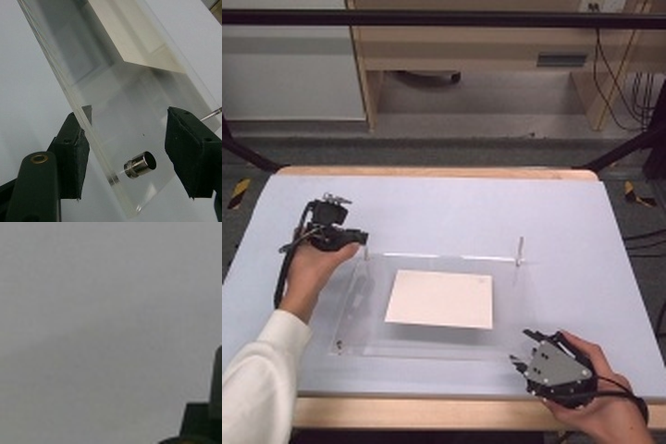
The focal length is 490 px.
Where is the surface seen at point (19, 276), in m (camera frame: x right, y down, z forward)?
(-0.031, -0.020, 0.192)

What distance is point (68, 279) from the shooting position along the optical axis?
188 millimetres

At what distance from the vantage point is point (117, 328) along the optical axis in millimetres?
177

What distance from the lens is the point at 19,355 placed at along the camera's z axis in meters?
0.18

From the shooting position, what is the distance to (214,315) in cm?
17.4

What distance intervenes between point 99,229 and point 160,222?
2.3cm

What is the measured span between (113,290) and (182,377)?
0.04 m

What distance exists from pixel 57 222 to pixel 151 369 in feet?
0.23

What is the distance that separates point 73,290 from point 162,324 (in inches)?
1.38

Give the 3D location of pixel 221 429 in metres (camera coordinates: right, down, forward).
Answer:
(0.017, 0.015, 0.075)

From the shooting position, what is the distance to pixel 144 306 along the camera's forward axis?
0.588 ft

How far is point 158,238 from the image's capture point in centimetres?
19.1

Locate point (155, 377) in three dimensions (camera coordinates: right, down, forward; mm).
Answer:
(15, 15, 167)

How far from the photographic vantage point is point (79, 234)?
0.644ft

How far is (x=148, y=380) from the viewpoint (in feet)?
0.55

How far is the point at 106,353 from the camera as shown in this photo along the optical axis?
0.570 ft
